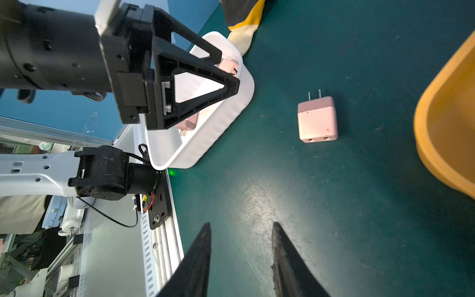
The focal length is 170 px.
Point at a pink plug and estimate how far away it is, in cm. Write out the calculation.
Position in the image: (317, 112)
Edges: (315, 99), (319, 141)
Size in the image = √((319 − 315)² + (141 − 99)²) = 42 px
Actual size ≈ 4.9 cm
Distance = focal length × actual size ÷ size in the image = 170 × 4.9 ÷ 42 = 19.8 cm
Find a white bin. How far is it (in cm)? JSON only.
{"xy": [185, 152], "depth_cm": 28.1}
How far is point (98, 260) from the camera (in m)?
0.490
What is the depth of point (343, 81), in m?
0.216
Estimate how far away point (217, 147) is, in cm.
32.0
